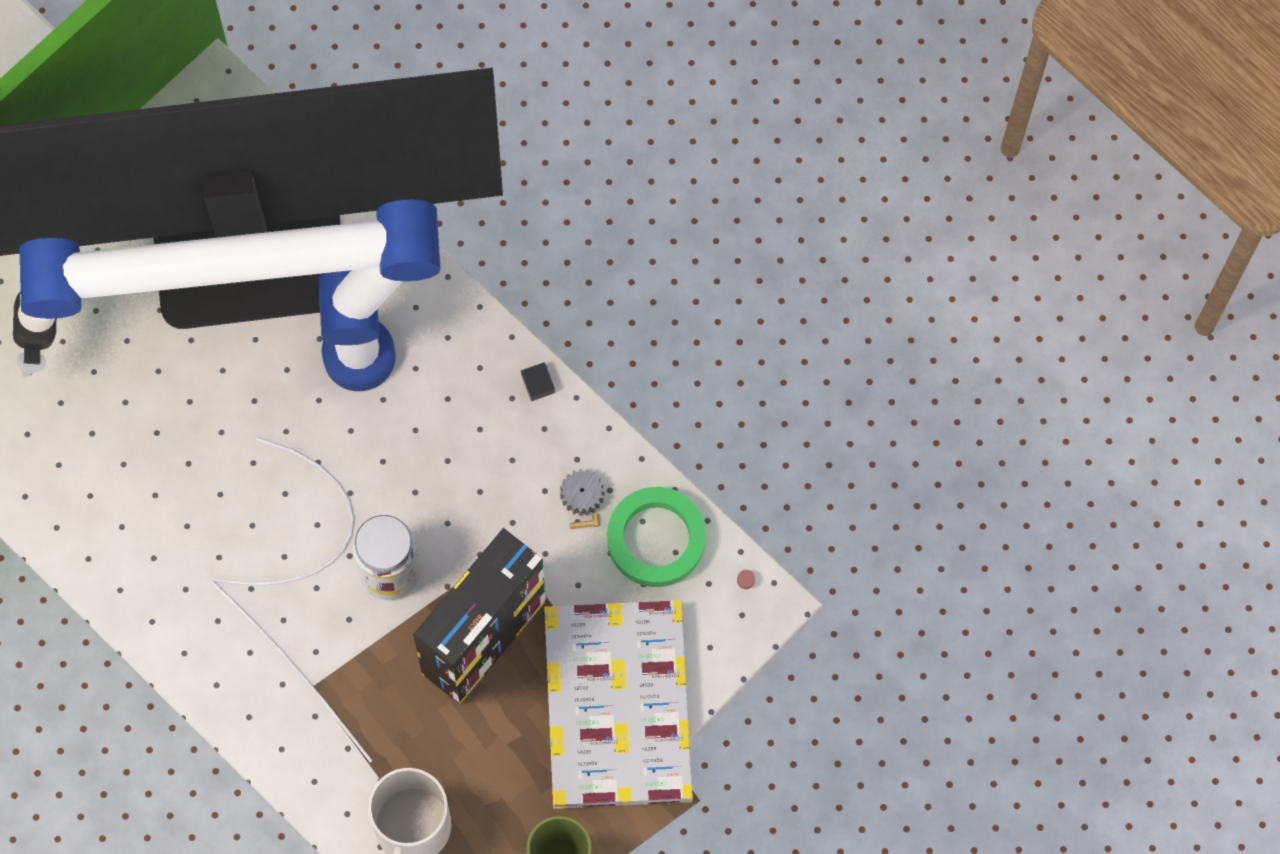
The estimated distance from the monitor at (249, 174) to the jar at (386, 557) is 0.45 m.
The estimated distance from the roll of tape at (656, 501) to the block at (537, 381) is 0.20 m.
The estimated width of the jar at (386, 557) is 0.07 m.
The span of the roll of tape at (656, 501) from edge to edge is 0.11 m.
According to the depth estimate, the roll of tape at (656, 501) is 4.19 m from the camera.
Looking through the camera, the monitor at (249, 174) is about 4.02 m away.
